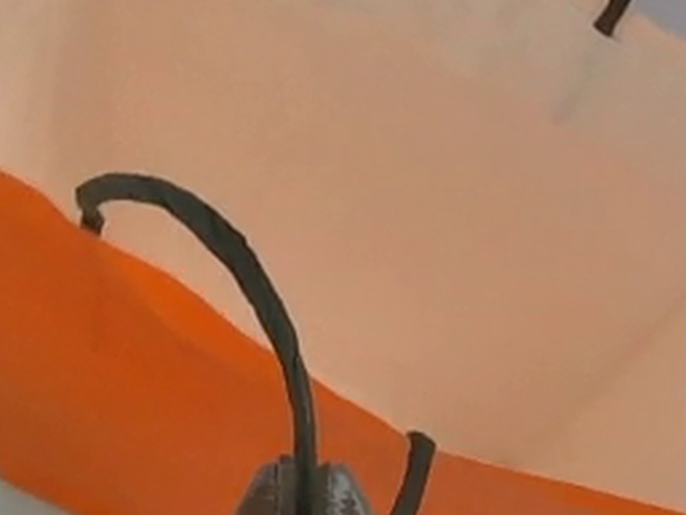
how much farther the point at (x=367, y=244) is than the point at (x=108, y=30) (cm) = 5.1
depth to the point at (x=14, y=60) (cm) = 27.3
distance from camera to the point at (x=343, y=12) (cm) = 31.1
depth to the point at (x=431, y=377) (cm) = 39.8
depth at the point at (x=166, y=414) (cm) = 27.8
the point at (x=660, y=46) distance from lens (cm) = 28.5
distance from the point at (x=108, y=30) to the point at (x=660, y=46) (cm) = 15.6
